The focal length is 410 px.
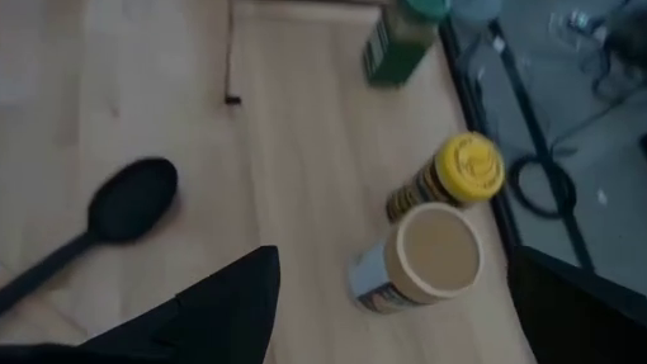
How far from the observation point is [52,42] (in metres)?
0.53

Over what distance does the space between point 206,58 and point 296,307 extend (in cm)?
38.2

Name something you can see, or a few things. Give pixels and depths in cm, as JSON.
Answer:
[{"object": "tan jar", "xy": [421, 260], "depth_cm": 24.4}]

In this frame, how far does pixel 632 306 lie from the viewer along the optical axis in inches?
2.60

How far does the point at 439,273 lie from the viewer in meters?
0.24

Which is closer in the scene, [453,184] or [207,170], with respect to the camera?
[453,184]

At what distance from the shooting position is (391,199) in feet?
1.20

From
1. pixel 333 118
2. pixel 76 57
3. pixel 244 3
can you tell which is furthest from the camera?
pixel 244 3

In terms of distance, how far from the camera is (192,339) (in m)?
0.06

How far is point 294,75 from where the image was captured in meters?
0.41

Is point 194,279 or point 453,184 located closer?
point 453,184

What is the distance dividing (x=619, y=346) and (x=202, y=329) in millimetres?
68

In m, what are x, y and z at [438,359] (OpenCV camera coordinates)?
(0.095, 0.147, 0.331)

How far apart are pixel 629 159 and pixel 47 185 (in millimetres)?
2145

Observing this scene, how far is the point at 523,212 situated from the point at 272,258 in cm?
161.8

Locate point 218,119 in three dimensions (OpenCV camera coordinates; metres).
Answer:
(-0.131, -0.078, 0.537)

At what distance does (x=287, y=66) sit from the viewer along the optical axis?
409 millimetres

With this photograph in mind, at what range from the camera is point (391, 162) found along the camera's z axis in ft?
1.30
